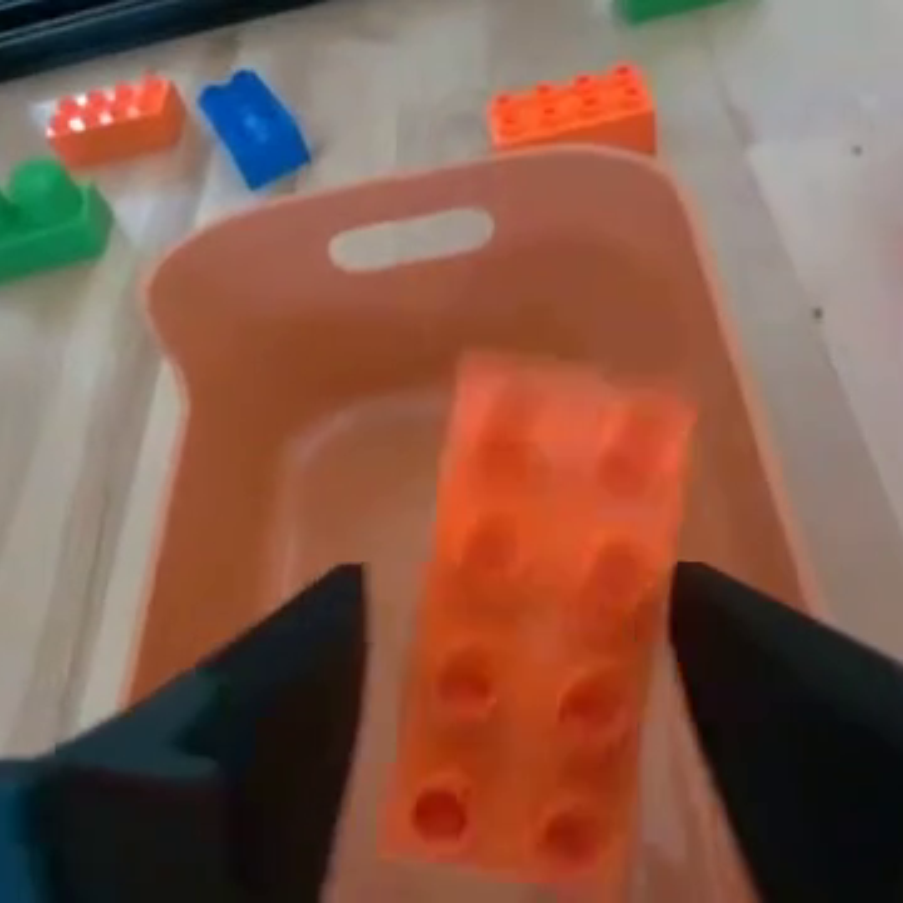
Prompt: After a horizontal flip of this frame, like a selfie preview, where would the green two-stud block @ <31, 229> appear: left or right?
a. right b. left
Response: a. right

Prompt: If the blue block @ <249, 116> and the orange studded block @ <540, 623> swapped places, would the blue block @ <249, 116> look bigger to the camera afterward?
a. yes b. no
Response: a. yes

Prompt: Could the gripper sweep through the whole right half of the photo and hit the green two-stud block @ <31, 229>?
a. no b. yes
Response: a. no

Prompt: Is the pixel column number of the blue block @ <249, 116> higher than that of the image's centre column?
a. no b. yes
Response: a. no

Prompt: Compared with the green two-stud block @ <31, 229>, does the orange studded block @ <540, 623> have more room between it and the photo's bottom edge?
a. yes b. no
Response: b. no

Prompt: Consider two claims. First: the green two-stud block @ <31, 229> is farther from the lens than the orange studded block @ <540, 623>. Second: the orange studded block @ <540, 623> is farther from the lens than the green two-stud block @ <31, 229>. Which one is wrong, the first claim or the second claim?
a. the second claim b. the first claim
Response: a. the second claim

